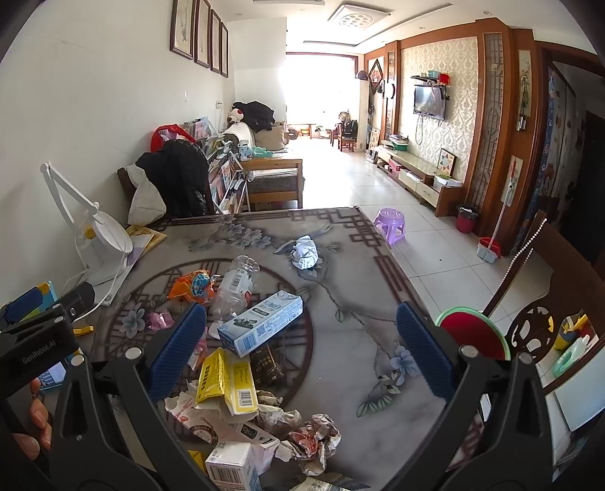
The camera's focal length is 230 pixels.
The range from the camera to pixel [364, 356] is 13 in.
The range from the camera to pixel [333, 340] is 14 in.
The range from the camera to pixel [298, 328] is 15 in.
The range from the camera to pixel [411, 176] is 106 in.
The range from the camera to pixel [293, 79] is 164 in.
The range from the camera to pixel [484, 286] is 54 in.
